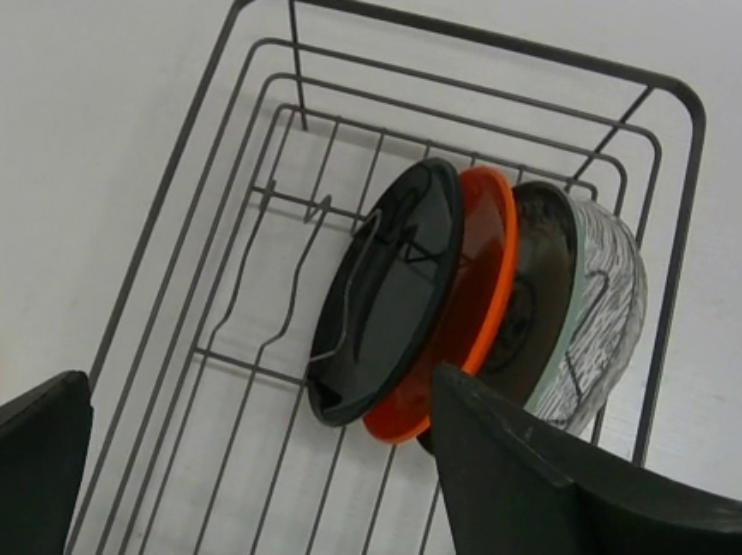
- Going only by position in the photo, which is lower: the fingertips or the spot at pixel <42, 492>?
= the spot at pixel <42, 492>
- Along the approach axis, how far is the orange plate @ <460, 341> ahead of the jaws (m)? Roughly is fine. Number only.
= 0.10
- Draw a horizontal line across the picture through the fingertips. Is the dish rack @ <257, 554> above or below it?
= below
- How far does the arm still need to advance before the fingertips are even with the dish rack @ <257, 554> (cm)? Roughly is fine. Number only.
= 6
